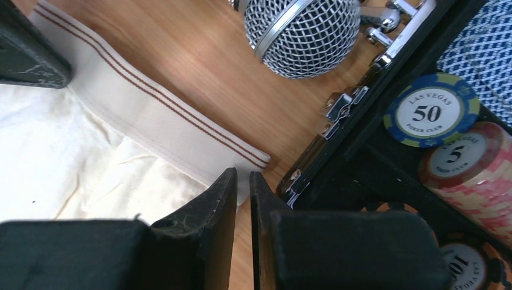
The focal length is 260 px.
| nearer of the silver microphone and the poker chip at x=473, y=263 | The silver microphone |
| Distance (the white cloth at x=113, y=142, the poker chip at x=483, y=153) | 7.4 in |
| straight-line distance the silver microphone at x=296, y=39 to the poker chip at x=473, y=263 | 5.4 in |
